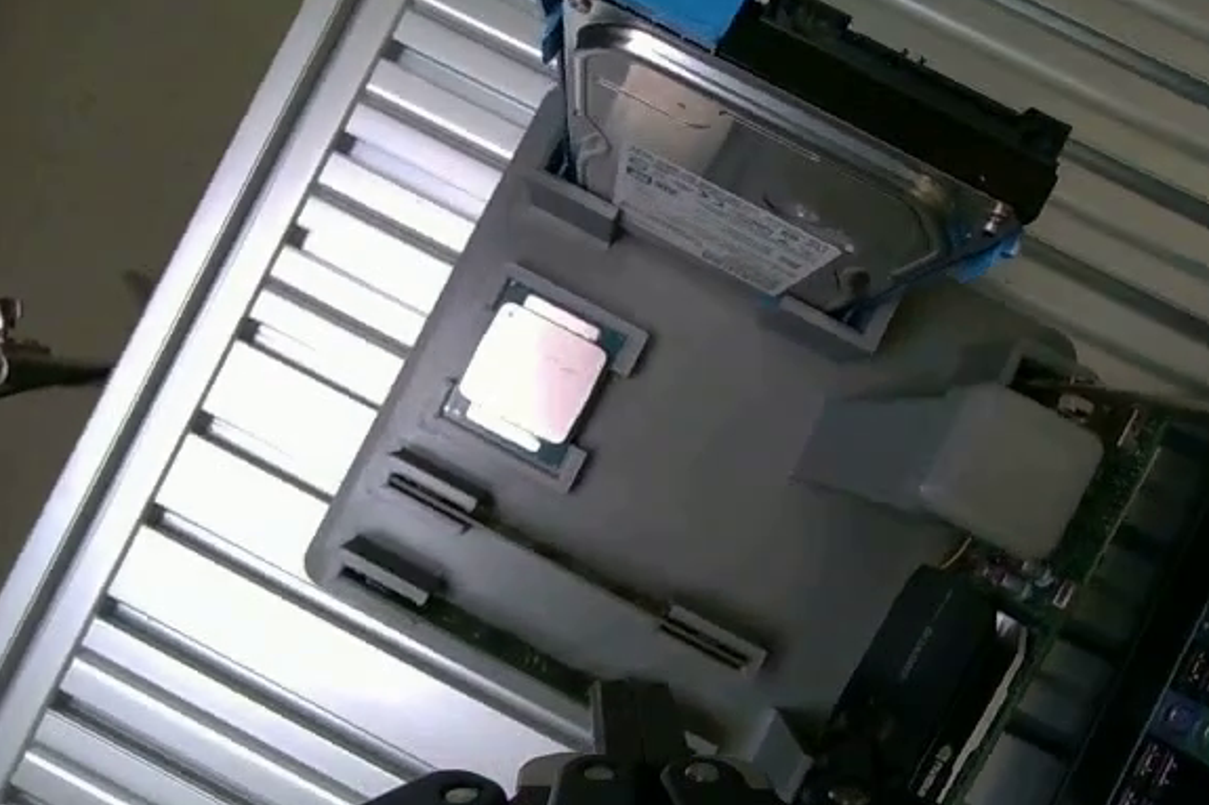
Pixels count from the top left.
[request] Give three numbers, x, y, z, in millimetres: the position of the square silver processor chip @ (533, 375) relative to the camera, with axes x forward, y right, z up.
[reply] (290, -11, 7)
